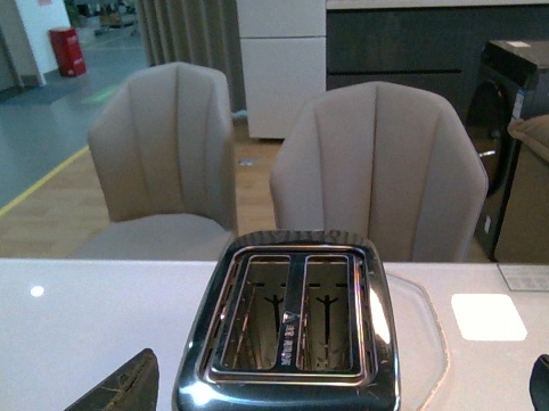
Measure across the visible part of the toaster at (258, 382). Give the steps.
True span ≈ 14.8 cm
Endpoints: (175, 382), (399, 382)
Apparent span = 399 - 175 = 224 px
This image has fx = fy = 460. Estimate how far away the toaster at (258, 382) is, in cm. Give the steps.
Depth = focal length · true span / apparent span = 460 · 14.8 / 224 = 30.4 cm
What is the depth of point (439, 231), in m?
1.093
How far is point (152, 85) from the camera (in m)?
1.378
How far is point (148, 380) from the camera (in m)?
0.094
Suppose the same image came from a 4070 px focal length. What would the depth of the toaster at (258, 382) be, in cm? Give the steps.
Depth = focal length · true span / apparent span = 4070 · 14.8 / 224 = 268.9 cm
